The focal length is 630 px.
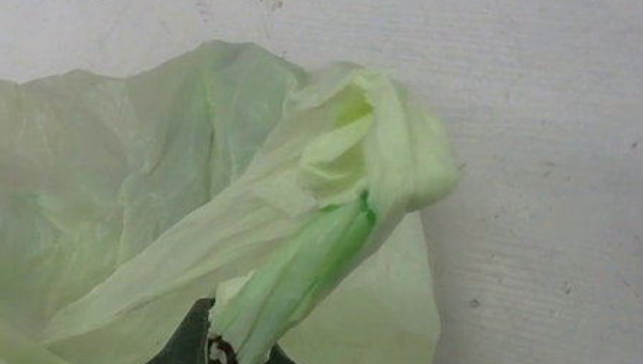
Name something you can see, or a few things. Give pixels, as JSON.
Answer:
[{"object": "plastic bag", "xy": [31, 224]}]

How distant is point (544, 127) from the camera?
306mm

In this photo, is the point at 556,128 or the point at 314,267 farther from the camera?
the point at 556,128

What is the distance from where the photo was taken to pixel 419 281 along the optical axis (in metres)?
0.29

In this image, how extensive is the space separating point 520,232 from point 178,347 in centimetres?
21.8

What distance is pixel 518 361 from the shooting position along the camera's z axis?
27.7cm

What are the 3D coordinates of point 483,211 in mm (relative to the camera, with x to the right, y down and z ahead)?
(73, 14, 301)

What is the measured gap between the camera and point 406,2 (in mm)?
346

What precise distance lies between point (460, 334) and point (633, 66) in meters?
0.14

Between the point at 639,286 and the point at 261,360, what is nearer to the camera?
the point at 261,360

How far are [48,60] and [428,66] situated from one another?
0.24 m

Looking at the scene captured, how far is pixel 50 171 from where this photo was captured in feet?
0.83

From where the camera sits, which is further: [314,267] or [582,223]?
[582,223]

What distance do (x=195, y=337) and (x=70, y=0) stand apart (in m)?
0.37

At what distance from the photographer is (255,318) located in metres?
0.10

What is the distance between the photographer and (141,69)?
38.1 cm

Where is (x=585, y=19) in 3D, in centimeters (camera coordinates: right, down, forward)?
(12.0, -7.4, 31.7)

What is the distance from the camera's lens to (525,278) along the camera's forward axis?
28.7cm
